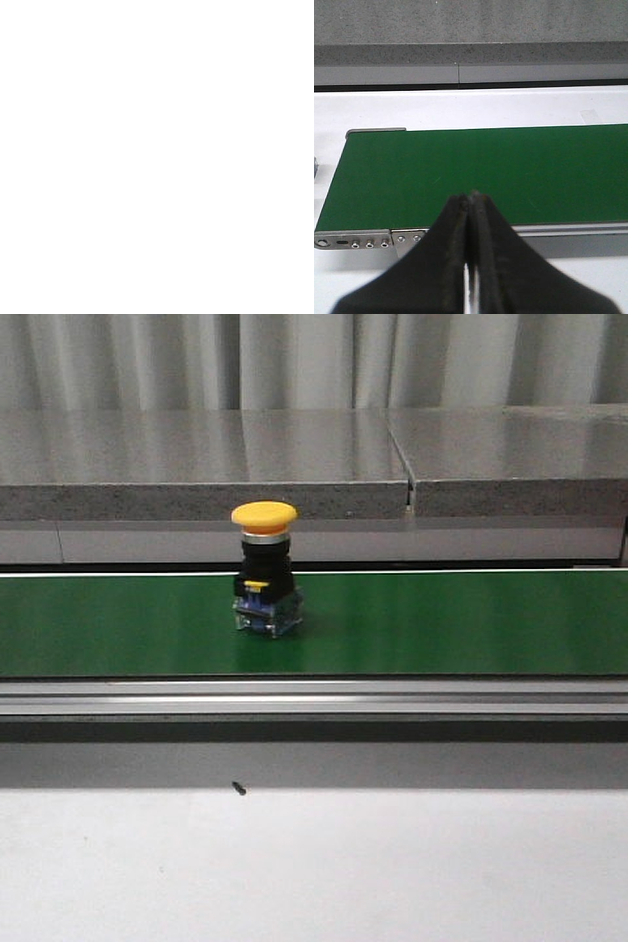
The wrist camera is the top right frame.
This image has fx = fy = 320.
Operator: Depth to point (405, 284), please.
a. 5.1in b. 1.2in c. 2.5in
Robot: c
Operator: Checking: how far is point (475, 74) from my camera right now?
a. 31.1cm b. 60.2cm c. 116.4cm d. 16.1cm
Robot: b
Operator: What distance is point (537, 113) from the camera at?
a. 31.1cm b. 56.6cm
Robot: b
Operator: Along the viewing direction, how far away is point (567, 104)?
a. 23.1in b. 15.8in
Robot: a
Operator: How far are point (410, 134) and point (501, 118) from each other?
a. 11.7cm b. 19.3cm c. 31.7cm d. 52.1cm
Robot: b
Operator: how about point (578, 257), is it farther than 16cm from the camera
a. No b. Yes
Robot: b
